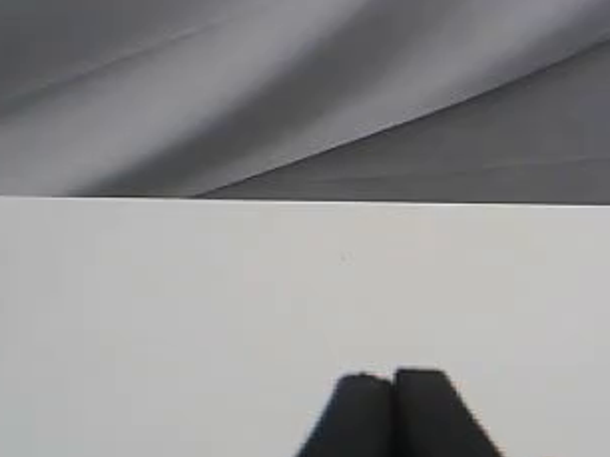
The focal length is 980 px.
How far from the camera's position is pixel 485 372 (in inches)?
13.50

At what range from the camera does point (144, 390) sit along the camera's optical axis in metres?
0.373

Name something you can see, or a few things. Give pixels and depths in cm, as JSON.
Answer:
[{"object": "matte white worktop", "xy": [50, 384], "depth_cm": 38.6}]

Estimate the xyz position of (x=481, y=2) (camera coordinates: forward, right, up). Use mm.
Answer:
(708, 129, 165)

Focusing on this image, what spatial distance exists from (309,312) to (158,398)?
7.0 centimetres

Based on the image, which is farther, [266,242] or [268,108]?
[268,108]

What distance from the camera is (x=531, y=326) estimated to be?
35.9 centimetres

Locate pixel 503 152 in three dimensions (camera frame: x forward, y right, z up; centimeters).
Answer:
(76.0, 15.6, 6.0)

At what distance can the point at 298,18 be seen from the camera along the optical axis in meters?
0.751

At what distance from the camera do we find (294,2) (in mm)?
744

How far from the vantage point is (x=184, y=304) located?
42.1 cm

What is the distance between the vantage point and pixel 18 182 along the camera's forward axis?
2.758ft

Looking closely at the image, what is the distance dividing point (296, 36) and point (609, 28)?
9.25 inches

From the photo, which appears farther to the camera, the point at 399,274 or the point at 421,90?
the point at 421,90

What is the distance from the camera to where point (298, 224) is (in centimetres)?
46.6

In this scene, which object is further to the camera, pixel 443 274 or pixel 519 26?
pixel 519 26

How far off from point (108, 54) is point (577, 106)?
36.7 centimetres

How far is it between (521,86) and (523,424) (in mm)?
460
